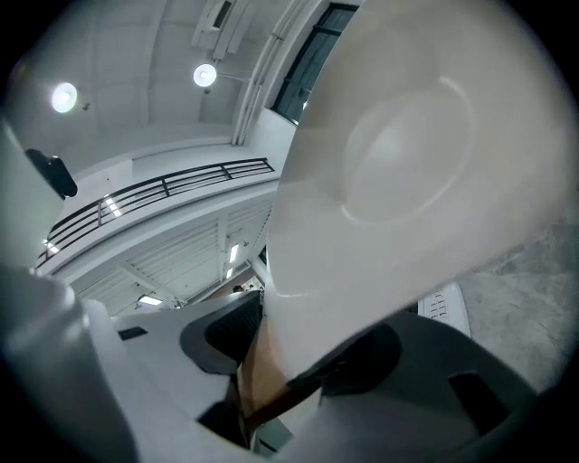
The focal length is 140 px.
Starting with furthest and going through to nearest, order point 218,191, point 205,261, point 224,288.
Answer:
point 224,288 > point 205,261 > point 218,191

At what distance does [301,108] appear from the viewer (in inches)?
106.61

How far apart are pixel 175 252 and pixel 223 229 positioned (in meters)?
1.141

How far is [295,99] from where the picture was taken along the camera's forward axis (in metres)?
2.696

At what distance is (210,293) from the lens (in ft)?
16.757

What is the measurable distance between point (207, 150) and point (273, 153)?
1.777m

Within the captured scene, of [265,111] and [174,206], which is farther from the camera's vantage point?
[265,111]

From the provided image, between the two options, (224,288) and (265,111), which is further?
(224,288)

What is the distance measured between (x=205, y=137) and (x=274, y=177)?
240.1 cm

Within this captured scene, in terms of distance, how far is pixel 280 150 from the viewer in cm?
325.5

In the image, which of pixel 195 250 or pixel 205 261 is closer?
pixel 195 250

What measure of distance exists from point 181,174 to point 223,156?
1.327m

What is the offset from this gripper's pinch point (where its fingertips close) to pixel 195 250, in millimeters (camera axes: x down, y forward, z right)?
(526, 2681, -2169)

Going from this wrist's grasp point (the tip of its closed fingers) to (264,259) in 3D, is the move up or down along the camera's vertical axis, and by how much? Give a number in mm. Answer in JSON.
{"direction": "down", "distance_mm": 1622}

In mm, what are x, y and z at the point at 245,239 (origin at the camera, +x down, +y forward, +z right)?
(441, 4441, -1474)

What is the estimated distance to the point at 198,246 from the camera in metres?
2.749

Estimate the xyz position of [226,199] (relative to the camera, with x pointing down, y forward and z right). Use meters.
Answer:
(-0.436, 2.099, -1.030)

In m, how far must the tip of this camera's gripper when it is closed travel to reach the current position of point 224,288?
6.958

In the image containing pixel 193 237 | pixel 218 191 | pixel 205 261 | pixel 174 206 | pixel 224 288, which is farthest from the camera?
pixel 224 288

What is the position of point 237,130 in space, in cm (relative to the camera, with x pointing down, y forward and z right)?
(-273.3, 331.5, -149.4)

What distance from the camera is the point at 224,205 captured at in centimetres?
202.6

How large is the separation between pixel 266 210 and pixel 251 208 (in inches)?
29.71

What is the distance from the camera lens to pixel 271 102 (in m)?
2.987

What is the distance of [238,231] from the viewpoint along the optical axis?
11.878ft

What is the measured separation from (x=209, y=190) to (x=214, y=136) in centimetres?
250.8

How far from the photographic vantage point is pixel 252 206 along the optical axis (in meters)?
3.216
